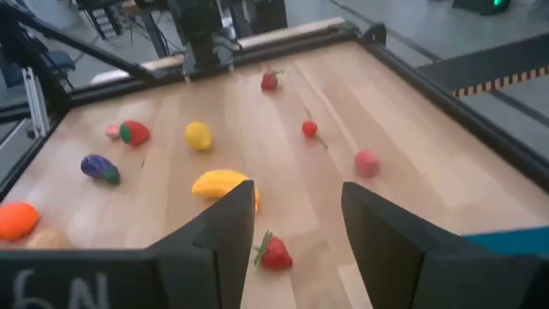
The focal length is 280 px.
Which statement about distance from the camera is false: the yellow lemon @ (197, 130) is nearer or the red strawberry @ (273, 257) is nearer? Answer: the yellow lemon is nearer
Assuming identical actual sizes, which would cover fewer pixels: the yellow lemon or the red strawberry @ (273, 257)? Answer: the yellow lemon
